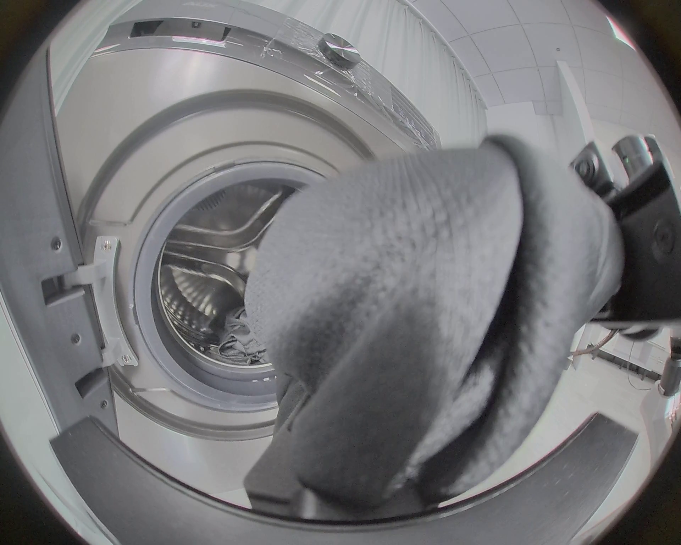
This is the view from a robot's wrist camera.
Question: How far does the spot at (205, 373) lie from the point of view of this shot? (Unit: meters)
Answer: 0.194 m

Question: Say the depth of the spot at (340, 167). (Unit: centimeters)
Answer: 21.9 cm

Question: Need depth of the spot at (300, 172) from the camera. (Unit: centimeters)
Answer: 18.2 cm

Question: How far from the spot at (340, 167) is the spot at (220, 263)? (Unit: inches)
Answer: 14.1 in

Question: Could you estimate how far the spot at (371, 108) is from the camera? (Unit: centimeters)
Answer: 20.3 cm

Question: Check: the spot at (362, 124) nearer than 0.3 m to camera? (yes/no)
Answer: Yes

